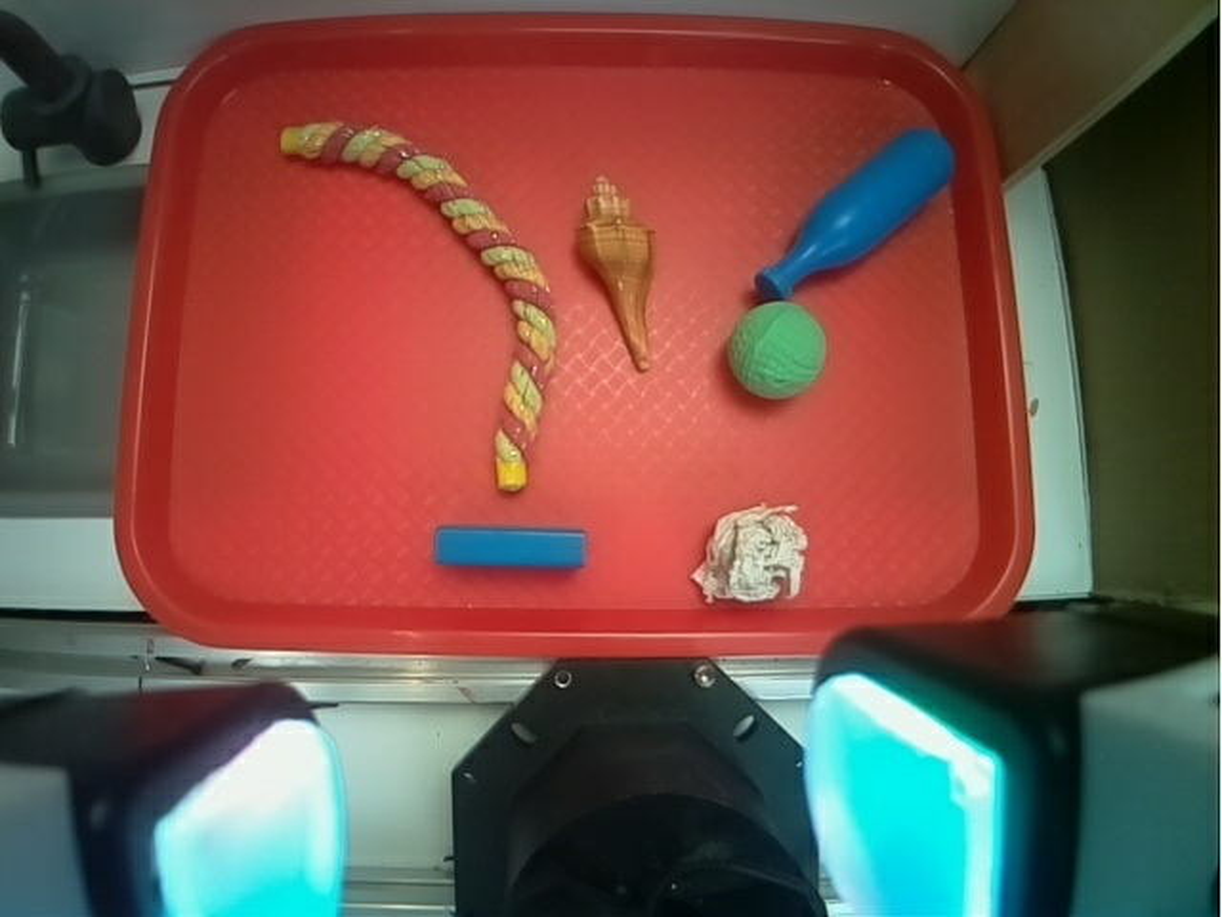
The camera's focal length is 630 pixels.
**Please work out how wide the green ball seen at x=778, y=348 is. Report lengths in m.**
0.041 metres.

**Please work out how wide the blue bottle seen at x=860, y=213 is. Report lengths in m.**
0.033 metres.

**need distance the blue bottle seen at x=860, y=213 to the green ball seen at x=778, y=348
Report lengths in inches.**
3.2 inches.

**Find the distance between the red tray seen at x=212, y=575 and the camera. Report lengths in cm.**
28.3 centimetres.

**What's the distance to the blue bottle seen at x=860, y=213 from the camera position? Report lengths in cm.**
27.8 centimetres.

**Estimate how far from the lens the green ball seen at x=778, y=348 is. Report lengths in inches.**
10.3 inches.

